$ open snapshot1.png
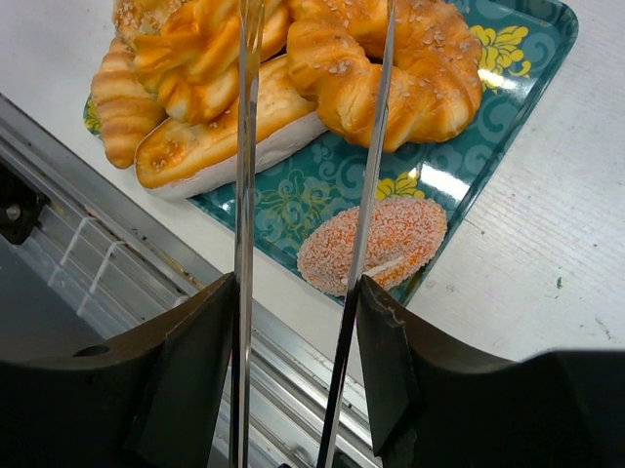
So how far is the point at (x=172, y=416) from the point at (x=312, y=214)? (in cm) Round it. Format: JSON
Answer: {"estimate_cm": 25}
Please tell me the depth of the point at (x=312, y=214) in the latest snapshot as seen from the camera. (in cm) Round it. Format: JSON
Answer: {"estimate_cm": 33}
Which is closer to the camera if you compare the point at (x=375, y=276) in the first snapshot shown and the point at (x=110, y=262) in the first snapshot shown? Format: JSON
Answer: {"estimate": "point at (x=375, y=276) in the first snapshot shown"}
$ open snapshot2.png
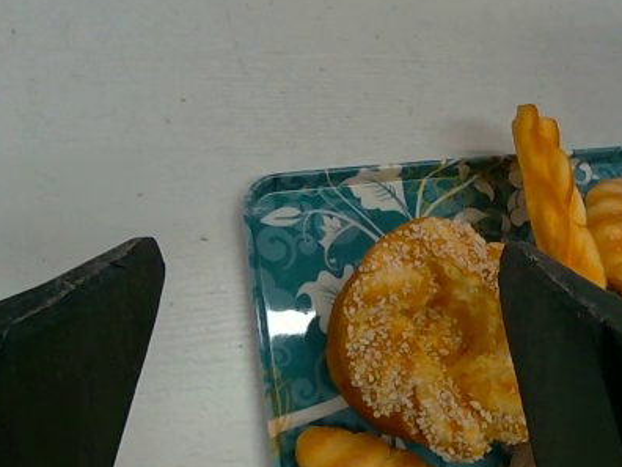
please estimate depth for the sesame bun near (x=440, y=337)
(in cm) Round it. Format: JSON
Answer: {"estimate_cm": 32}
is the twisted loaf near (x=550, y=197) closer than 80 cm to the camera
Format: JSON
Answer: {"estimate": true}
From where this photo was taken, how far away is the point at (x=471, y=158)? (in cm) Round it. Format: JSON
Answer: {"estimate_cm": 42}
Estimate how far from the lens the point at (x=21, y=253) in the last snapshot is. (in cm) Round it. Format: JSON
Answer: {"estimate_cm": 36}
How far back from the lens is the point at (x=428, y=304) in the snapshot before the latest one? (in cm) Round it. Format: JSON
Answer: {"estimate_cm": 30}
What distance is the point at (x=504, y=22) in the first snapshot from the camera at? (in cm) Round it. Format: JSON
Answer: {"estimate_cm": 28}
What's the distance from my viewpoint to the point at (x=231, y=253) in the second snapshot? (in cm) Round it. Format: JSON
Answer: {"estimate_cm": 38}
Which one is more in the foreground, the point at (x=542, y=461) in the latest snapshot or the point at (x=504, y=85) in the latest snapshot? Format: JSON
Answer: {"estimate": "point at (x=542, y=461) in the latest snapshot"}
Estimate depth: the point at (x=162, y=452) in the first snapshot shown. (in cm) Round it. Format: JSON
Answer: {"estimate_cm": 8}
